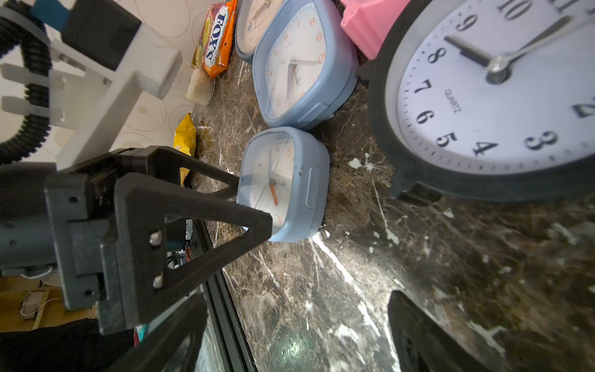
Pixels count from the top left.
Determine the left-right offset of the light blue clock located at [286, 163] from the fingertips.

Left: 10 millimetres.

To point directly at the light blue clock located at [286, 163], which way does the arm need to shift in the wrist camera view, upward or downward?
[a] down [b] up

[b] up

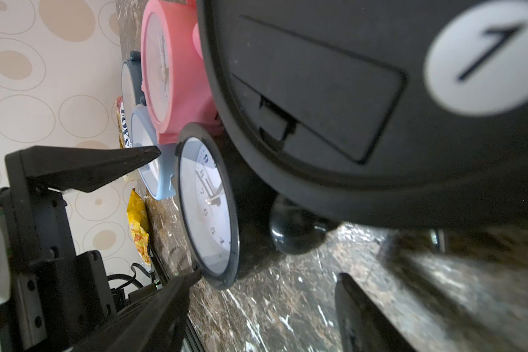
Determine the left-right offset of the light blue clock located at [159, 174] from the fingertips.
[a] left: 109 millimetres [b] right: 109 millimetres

[a] left: 109 millimetres

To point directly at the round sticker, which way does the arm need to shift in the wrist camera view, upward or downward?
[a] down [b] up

[b] up

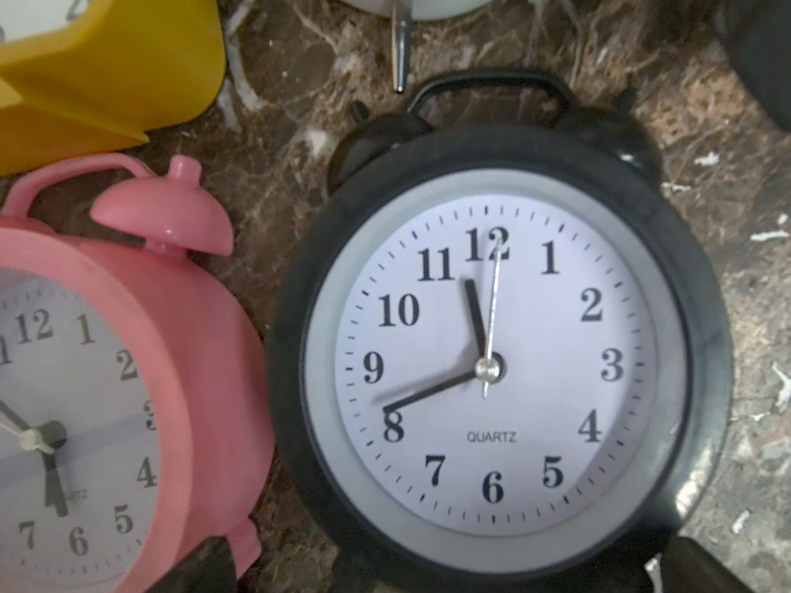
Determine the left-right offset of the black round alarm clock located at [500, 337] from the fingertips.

Right: 13 millimetres.

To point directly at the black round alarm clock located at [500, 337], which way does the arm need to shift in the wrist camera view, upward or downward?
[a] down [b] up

[b] up

